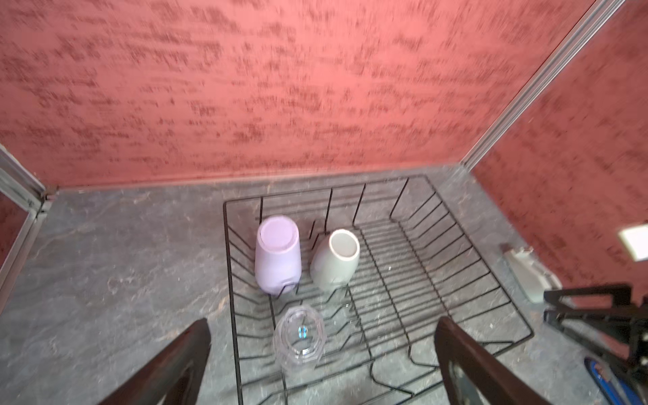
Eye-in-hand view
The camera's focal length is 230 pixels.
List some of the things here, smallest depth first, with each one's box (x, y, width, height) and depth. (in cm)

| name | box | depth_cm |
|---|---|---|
| clear plastic cup | [273, 305, 53, 68] | 29.9 |
| purple cup | [255, 216, 47, 80] | 34.6 |
| white cup | [310, 229, 50, 62] | 36.2 |
| black wire dish rack | [223, 176, 310, 229] | 53.3 |

